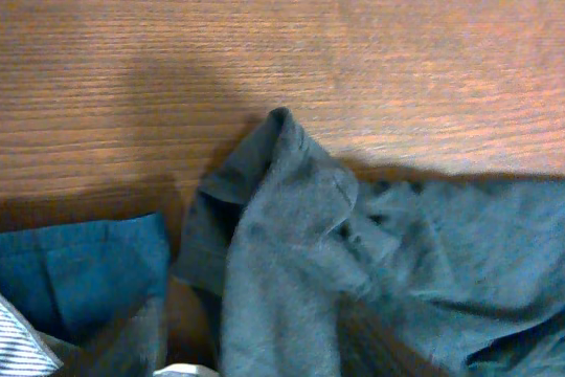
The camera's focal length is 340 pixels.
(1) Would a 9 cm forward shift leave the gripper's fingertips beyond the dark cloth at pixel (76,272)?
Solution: yes
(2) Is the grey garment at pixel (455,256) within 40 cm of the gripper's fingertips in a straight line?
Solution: yes
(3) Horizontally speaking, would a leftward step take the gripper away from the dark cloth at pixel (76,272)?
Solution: no
